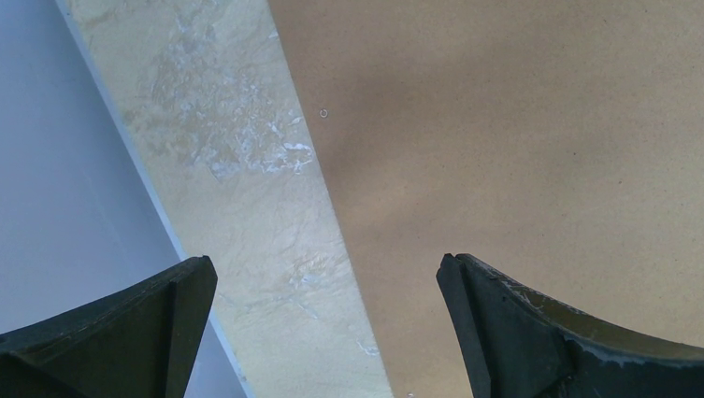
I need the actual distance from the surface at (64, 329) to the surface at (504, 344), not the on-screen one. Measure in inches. 3.9 in
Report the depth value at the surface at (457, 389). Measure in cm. 27.2 cm
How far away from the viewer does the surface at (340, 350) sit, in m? 0.285 m
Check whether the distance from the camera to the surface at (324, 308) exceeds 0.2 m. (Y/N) Y
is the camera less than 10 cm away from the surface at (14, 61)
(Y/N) N
